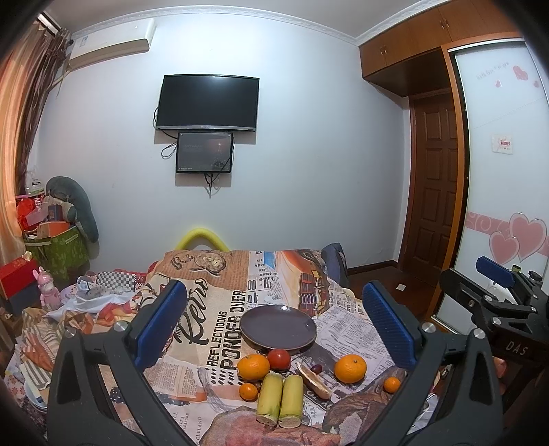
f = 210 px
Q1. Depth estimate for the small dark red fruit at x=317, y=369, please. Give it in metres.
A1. That's 0.348 metres.

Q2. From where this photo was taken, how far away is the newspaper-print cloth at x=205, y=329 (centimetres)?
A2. Roughly 45.5 centimetres.

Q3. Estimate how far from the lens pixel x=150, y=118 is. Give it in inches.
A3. Looks like 47.8 inches.

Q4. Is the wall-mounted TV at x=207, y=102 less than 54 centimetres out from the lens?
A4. no

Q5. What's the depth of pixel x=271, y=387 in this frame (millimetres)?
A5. It's about 278 millimetres away.

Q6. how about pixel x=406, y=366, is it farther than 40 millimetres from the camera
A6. yes

